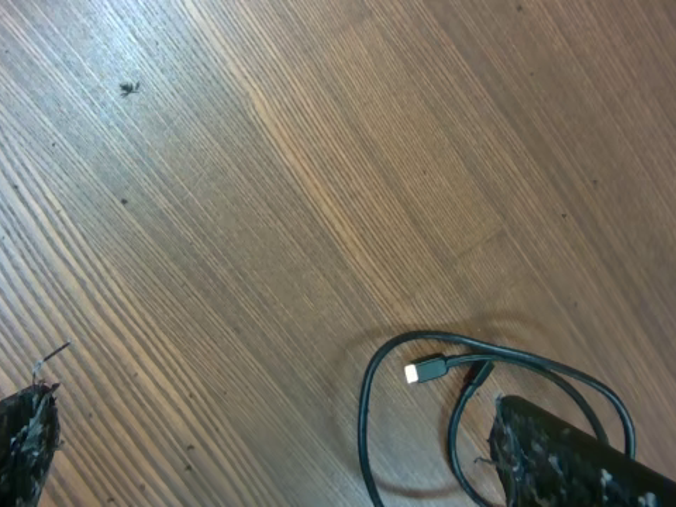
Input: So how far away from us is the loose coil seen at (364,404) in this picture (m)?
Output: ~0.299 m
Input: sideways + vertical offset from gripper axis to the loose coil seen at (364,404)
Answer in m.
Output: 0.055 m right, then 0.148 m down
